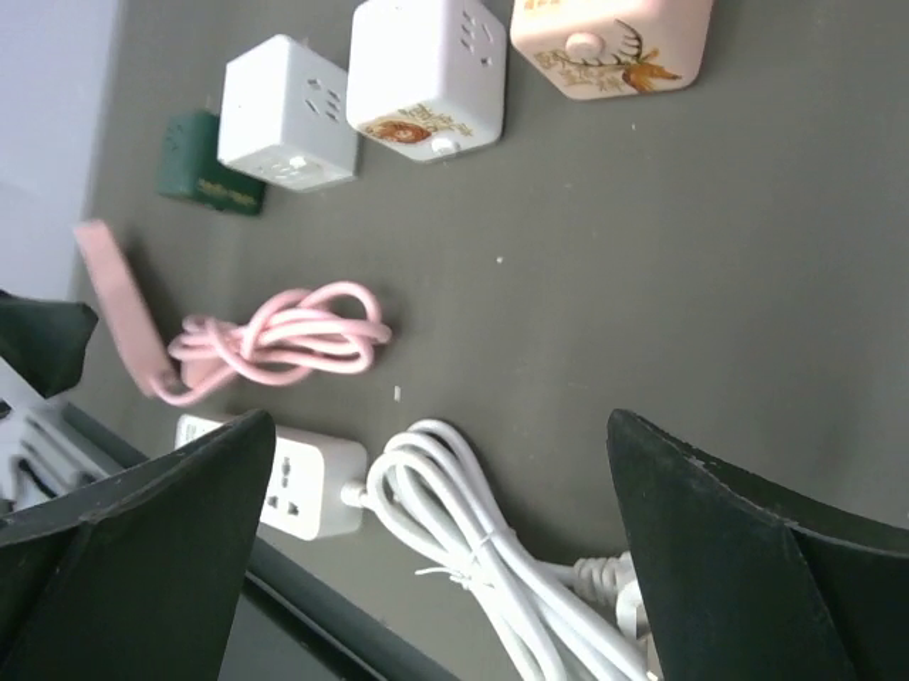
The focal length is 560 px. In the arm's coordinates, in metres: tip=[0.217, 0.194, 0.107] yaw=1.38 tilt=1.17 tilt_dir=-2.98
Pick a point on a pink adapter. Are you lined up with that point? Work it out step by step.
Pink adapter: at (598, 48)
Where the gripper would land, going straight down: (594, 428)
Offset right in the picture ≈ 0.026 m
Offset up in the picture ≈ 0.132 m
Picture right, in the arm's axes = (cos(yaw), sin(yaw)) = (cos(1.38), sin(1.38)) = (0.190, 0.982)
Picture up, in the arm's axes = (-sin(yaw), cos(yaw)) = (-0.982, 0.190)
Move = offset right × picture right + offset up × picture up = 0.026 × (0.190, 0.982) + 0.132 × (-0.982, 0.190) = (-0.125, 0.051) m
New position = tip + move = (0.217, 0.194) + (-0.125, 0.051) = (0.092, 0.245) m
Distance to move = √((-0.125)² + 0.051²) = 0.135 m
Lined up (within 0.02 m)? 0.135 ≥ 0.02, so no
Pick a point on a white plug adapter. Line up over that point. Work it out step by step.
White plug adapter: at (428, 57)
Where the gripper would land, going straight down: (594, 428)
Offset right in the picture ≈ -0.042 m
Offset up in the picture ≈ 0.152 m
Picture right, in the arm's axes = (cos(yaw), sin(yaw)) = (cos(1.38), sin(1.38)) = (0.190, 0.982)
Picture up, in the arm's axes = (-sin(yaw), cos(yaw)) = (-0.982, 0.190)
Move = offset right × picture right + offset up × picture up = -0.042 × (0.190, 0.982) + 0.152 × (-0.982, 0.190) = (-0.157, -0.012) m
New position = tip + move = (0.217, 0.194) + (-0.157, -0.012) = (0.060, 0.182) m
Distance to move = √((-0.157)² + (-0.012)²) = 0.157 m
Lined up already (within 0.02 m)? 0.157 ≥ 0.02, so no
